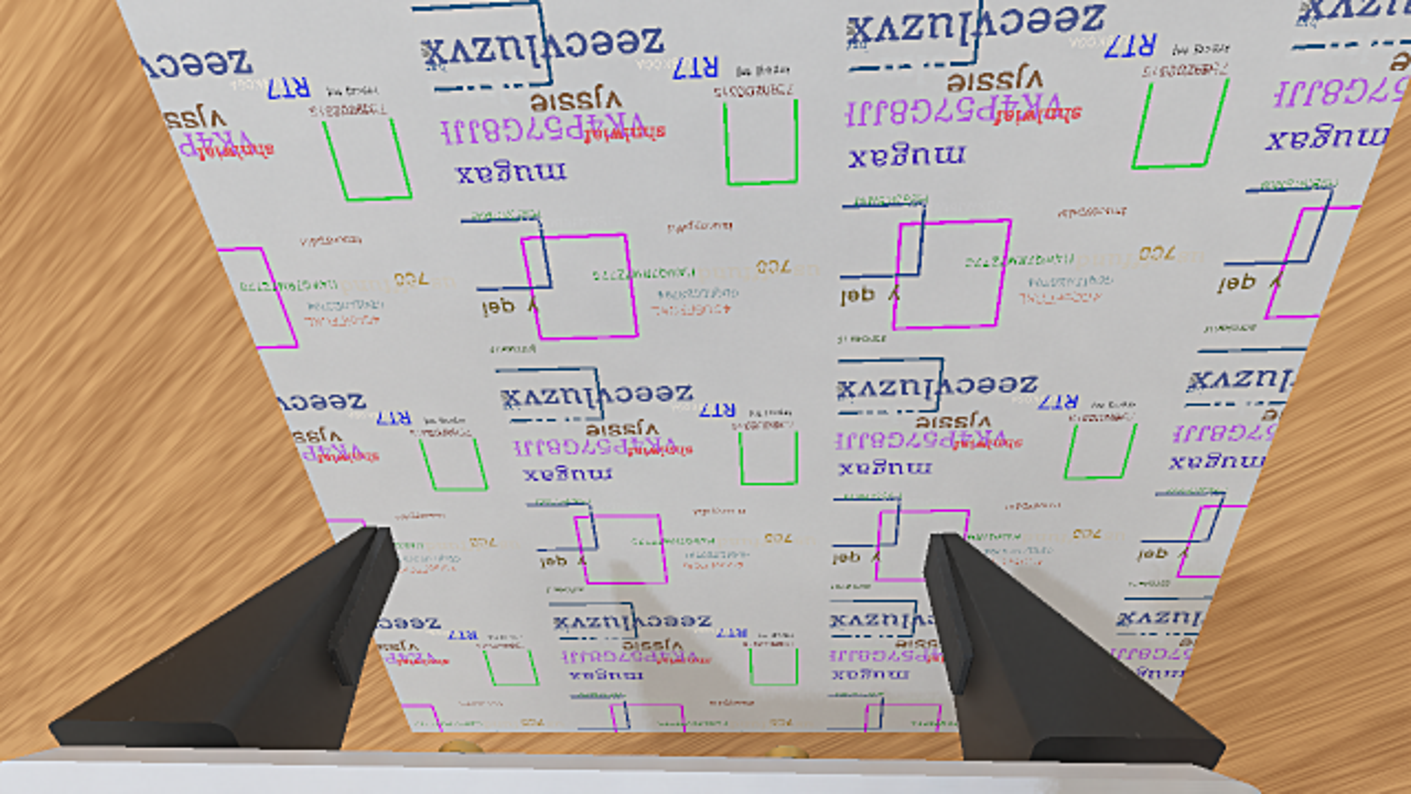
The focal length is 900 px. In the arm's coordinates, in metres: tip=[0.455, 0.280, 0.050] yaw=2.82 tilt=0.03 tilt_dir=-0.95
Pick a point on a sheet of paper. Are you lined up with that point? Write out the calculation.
Sheet of paper: at (772, 318)
Where the gripper would land: (679, 380)
Error right in the image ≈ 0.019 m
Error up in the image ≈ 0.015 m
Image right, in the arm's axes = (cos(yaw), sin(yaw)) = (cos(2.82), sin(2.82)) = (-0.949, 0.316)
Image up, in the arm's axes = (-sin(yaw), cos(yaw)) = (-0.316, -0.949)
Move = error right × image right + error up × image up = 0.019 × (-0.949, 0.316) + 0.015 × (-0.316, -0.949) = (-0.023, -0.008) m
Target = tip + move = (0.455, 0.280) + (-0.023, -0.008) = (0.432, 0.272) m
Distance to move = √((-0.023)² + (-0.008)²) = 0.024 m
Lined up (within 0.02 m)? 0.024 ≥ 0.02, so no
